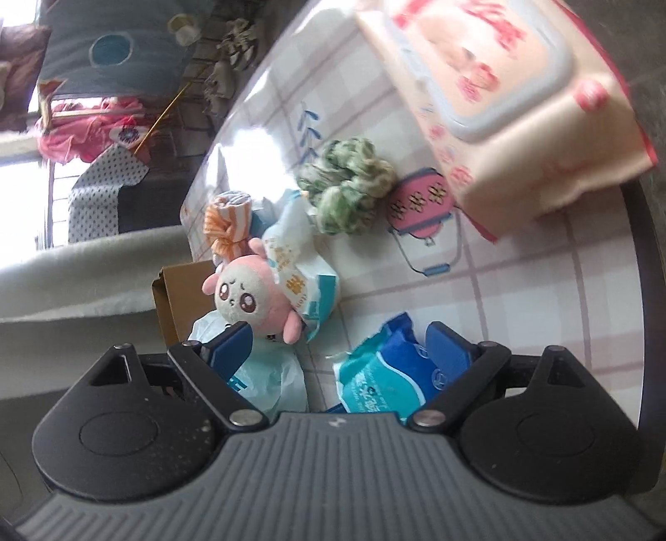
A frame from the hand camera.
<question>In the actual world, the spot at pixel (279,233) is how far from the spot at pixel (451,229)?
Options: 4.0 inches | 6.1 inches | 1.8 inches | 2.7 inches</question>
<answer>6.1 inches</answer>
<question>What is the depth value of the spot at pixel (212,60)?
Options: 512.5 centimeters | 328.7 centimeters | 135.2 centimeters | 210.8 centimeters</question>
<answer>135.2 centimeters</answer>
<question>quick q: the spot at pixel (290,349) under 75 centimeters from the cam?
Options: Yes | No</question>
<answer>Yes</answer>
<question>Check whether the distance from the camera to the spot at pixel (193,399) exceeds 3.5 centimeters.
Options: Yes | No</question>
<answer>Yes</answer>
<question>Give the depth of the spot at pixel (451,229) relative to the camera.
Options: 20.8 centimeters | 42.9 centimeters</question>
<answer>20.8 centimeters</answer>
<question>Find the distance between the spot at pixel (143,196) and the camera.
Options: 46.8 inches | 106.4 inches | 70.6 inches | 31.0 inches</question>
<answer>46.8 inches</answer>
